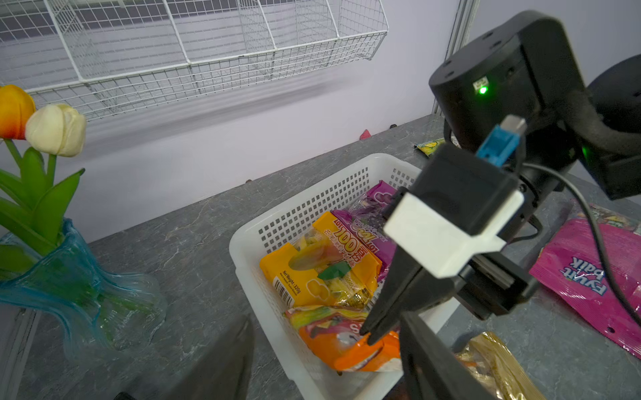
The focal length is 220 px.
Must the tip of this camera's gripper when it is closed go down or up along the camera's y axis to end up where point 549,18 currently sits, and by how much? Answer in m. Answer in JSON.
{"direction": "up", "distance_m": 0.140}

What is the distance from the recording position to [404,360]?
0.081 metres

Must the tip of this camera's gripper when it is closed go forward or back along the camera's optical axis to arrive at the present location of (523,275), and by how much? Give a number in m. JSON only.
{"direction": "forward", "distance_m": 0.042}

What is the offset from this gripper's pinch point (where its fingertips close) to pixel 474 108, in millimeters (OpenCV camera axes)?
(93, -102, 43)

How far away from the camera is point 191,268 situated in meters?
0.424

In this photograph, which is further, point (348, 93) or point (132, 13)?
point (348, 93)

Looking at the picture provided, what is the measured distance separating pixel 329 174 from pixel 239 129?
0.812 feet

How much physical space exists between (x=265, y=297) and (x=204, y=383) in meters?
0.232

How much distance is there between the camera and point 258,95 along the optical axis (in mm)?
520

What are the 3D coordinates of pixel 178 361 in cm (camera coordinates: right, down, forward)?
(-20.7, 22.1, 32.1)

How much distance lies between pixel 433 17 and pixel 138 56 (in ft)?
2.439

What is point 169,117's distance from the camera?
44.8 cm

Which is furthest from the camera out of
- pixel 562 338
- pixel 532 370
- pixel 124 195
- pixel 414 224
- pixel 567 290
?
pixel 124 195

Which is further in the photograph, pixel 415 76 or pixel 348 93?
pixel 415 76

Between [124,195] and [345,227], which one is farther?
[124,195]

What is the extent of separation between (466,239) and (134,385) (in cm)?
43.9

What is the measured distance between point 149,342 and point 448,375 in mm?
434

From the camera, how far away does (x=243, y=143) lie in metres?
0.553

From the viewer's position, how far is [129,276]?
327mm

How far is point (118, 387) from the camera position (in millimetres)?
303

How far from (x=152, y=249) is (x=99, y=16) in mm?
377

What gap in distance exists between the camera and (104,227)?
47.7 cm

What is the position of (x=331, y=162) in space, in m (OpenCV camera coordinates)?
(0.025, -0.092, 0.650)

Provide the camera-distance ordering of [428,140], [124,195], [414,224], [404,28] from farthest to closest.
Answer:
[428,140]
[404,28]
[124,195]
[414,224]

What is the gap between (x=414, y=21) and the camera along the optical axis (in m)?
0.631

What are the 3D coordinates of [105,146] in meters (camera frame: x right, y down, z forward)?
(-0.402, -0.087, 0.415)

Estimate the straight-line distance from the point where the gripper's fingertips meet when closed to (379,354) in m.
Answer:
0.120
